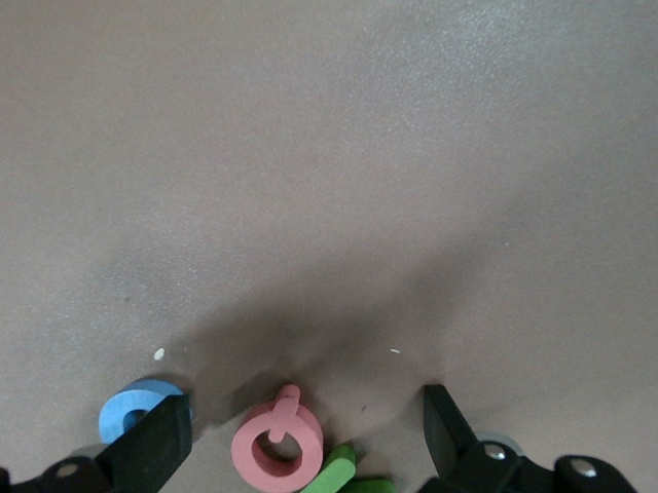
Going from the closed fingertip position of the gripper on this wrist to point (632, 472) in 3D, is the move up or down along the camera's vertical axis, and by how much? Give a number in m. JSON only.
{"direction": "down", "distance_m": 0.022}

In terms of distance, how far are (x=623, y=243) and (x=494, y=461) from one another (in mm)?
85

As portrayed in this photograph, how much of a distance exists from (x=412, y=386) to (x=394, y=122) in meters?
0.092

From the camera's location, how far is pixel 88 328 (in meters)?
0.145

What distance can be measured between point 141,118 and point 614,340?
179 mm

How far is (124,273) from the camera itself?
5.57 inches

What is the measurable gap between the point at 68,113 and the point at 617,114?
7.08 inches

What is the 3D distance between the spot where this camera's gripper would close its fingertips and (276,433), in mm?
26

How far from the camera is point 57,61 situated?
0.429 ft

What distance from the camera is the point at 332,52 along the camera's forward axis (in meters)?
0.126

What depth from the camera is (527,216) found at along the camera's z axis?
0.131 m

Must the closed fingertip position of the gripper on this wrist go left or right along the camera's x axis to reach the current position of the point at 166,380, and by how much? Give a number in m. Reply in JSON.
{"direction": "left", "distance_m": 0.051}

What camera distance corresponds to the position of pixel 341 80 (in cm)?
12.7

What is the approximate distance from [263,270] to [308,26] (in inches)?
3.19

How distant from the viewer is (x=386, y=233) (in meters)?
0.134

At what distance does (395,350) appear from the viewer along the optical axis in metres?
0.141

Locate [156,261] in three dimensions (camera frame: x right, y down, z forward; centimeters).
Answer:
(-6.2, 0.5, 14.0)

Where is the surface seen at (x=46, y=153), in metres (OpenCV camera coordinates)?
(-0.098, -0.033, 0.136)

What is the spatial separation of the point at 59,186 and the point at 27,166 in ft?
0.042

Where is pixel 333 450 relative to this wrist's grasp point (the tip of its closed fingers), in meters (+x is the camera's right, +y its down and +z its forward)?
(0.012, 0.016, -0.016)

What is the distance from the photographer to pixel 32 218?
0.458ft

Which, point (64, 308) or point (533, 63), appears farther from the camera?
point (64, 308)

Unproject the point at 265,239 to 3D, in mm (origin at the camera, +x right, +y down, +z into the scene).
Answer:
(-23, -3, 137)
